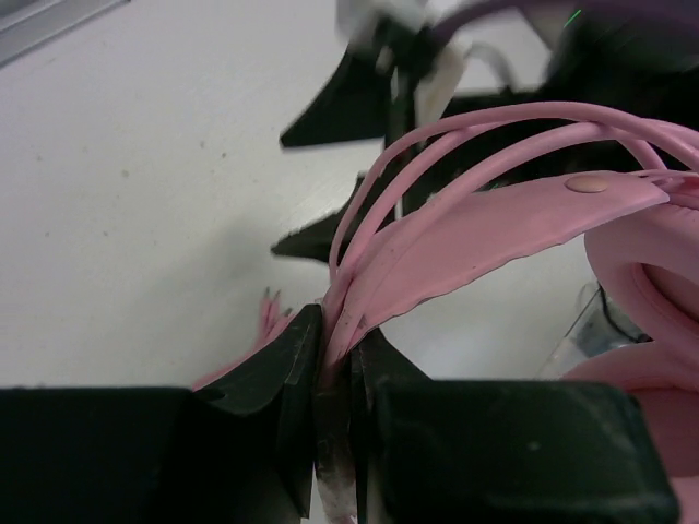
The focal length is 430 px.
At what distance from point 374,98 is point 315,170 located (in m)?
0.269

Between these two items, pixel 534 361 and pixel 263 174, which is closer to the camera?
pixel 263 174

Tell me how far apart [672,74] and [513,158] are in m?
0.098

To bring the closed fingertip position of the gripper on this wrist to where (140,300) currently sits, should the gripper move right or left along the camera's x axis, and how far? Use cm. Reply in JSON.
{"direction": "left", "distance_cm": 21.5}

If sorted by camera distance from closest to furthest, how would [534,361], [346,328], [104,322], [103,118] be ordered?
[346,328] < [104,322] < [103,118] < [534,361]

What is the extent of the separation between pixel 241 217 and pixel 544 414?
491mm

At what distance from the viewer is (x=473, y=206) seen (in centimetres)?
12.1

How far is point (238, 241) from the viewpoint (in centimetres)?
49.3

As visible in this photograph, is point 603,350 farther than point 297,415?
Yes

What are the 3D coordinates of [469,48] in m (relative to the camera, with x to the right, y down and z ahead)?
(0.186, -0.332, 0.653)

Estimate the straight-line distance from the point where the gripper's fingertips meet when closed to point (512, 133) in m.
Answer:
0.135

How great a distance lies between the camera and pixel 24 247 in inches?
16.80

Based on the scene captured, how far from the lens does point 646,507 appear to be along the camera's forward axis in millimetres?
29

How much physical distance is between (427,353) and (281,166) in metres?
0.296

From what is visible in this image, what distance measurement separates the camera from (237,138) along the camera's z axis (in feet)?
1.684

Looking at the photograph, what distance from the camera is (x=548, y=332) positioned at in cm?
60.1

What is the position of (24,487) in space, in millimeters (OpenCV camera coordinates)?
(-23, 16, 30)

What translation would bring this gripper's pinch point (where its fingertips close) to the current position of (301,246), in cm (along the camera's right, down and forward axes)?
(-2.3, -2.7, 11.8)

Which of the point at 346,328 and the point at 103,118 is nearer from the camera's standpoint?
the point at 346,328

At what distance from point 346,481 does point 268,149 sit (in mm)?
466

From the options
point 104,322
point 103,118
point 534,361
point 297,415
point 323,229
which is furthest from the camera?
point 534,361

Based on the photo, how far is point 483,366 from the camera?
560mm

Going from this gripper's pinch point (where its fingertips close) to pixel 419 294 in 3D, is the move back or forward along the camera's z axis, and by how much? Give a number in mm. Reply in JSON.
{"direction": "back", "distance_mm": 40}

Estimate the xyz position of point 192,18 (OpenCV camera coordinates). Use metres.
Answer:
(-0.191, -0.302, 0.522)

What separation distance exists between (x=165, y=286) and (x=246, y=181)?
15.2 cm

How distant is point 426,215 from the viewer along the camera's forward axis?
0.379 ft

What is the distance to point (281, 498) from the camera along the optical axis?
7.1cm
